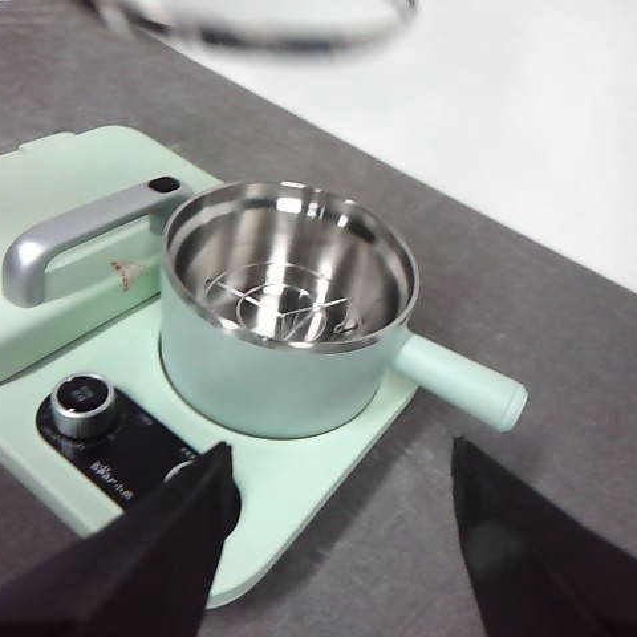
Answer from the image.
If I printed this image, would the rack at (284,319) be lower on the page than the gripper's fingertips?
No.

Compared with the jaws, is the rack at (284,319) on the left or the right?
Should be left.

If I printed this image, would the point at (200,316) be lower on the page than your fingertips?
No.

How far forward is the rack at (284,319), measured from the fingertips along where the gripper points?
271 millimeters from the fingertips.

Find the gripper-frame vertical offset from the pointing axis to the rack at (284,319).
Move 75 millimeters down.

